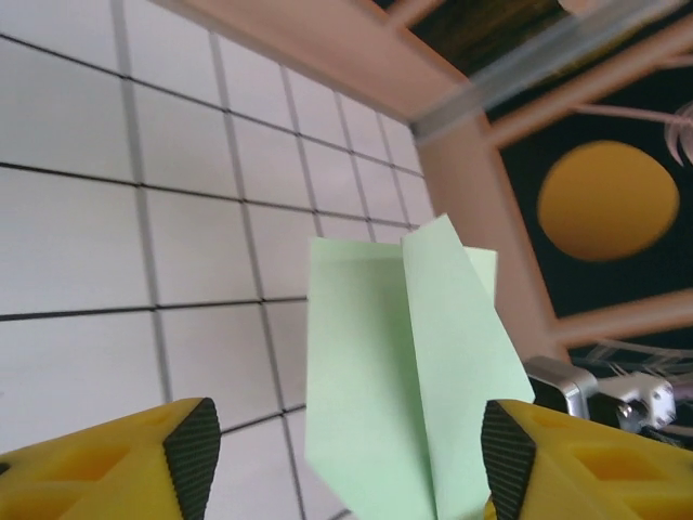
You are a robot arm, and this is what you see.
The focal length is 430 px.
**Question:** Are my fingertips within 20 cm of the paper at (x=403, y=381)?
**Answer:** Yes

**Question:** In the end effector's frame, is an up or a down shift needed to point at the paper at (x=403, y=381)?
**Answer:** Down

